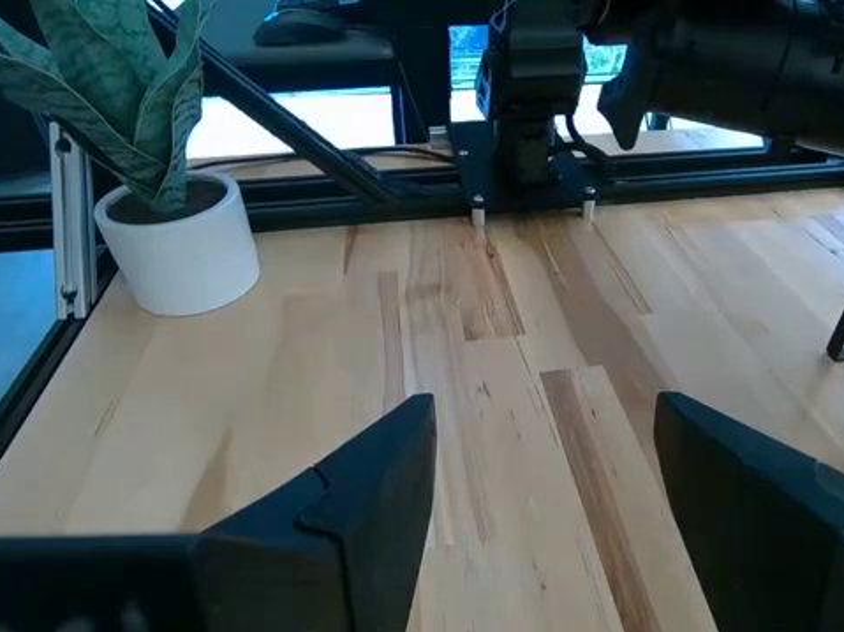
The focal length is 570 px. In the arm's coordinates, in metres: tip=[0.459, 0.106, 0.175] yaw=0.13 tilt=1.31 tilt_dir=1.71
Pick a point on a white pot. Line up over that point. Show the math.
White pot: at (175, 238)
Where the gripper would land: below the picture
Error right in the picture ≈ -0.239 m
Error up in the picture ≈ 0.272 m
Picture right, in the arm's axes = (cos(yaw), sin(yaw)) = (cos(0.13), sin(0.13)) = (0.992, 0.130)
Picture up, in the arm's axes = (-sin(yaw), cos(yaw)) = (-0.130, 0.992)
Move = error right · picture right + error up · picture up = -0.239 · (0.992, 0.130) + 0.272 · (-0.130, 0.992) = (-0.272, 0.239) m
Goal = tip + move = (0.459, 0.106) + (-0.272, 0.239) = (0.187, 0.345) m
Length of the move = √((-0.272)² + 0.239²) = 0.362 m
Lined up before the move (within 0.02 m)? 0.362 ≥ 0.02, so no
